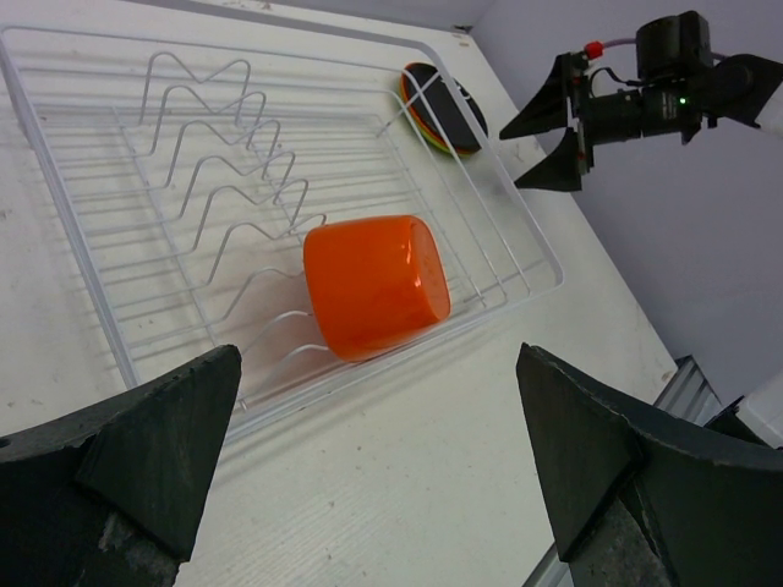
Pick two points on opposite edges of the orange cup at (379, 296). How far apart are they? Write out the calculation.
Physical size: about 9.8 cm
Edge pixels: (360, 219), (393, 347)
Size in pixels = sqrt((393 - 360)^2 + (347 - 219)^2) = 132 px
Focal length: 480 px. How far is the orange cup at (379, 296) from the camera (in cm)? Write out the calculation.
Depth = focal length * physical size / size in pixels = 480 * 9.8 / 132 = 35.6 cm
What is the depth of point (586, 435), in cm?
9.3
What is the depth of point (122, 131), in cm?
40.2
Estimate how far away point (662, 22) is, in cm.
51.3
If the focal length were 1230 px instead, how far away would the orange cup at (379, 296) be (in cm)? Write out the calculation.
Depth = focal length * physical size / size in pixels = 1230 * 9.8 / 132 = 91.3 cm
